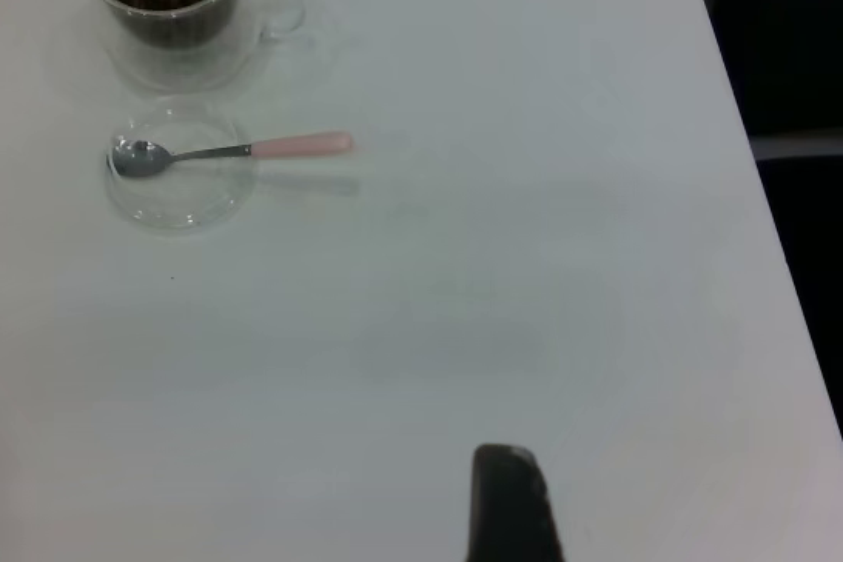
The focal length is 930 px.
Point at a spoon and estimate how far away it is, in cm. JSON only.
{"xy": [136, 157], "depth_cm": 55.3}
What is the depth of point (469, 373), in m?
0.489
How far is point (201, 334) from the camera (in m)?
0.500
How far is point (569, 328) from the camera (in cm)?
50.1
